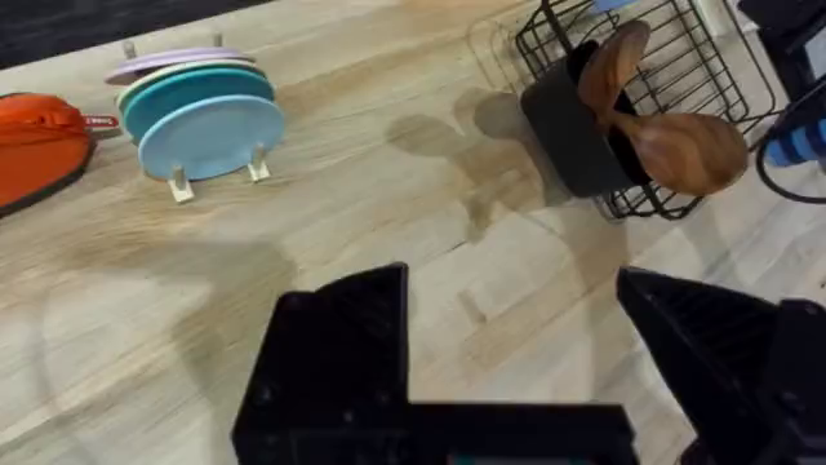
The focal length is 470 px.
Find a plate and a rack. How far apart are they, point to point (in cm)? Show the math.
Plate: pixel (204, 140), depth ≈ 36.5 cm
Rack: pixel (687, 82), depth ≈ 71.6 cm
Offset in the image plane ≈ 60.2 cm
Depth offset = 71.6 - 36.5 = 35.1 cm
Total distance = √(offset in the image plane² + depth offset²) = √(60.2² + 35.1²) = 69.7 cm
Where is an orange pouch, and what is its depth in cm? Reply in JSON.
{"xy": [47, 144], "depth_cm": 34.1}
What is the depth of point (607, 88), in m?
0.40
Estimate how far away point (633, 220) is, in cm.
63.4
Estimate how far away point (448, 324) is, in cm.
50.2
